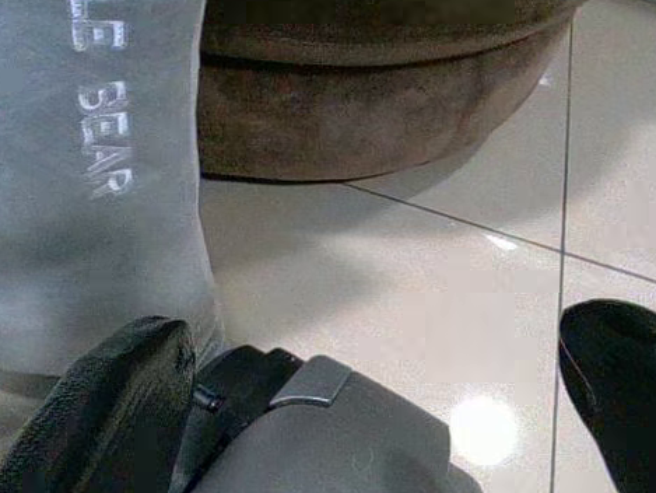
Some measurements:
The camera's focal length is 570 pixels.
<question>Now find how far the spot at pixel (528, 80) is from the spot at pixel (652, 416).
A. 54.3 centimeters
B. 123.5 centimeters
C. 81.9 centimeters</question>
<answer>A</answer>
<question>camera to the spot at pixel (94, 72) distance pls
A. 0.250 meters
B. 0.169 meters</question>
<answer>A</answer>
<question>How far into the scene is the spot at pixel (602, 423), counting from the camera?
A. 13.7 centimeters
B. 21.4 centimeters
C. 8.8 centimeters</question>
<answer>C</answer>
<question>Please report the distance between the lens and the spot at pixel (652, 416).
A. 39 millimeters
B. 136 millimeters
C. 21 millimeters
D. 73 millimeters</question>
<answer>D</answer>
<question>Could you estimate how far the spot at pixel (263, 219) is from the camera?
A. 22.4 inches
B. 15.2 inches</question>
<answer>A</answer>
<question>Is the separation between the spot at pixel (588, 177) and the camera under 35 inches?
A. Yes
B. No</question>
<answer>A</answer>
